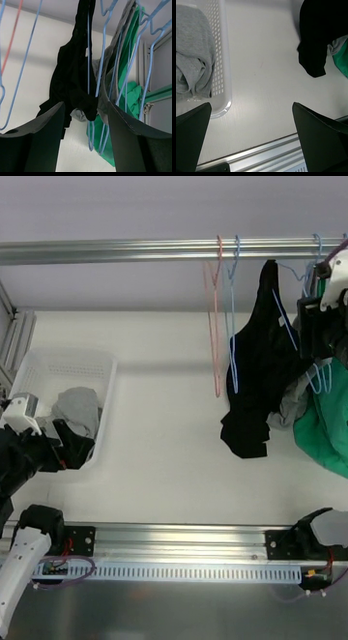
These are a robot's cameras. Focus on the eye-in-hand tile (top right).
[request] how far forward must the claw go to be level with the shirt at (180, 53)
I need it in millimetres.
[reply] 135
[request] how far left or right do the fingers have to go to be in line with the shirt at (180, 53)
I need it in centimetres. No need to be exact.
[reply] left: 13
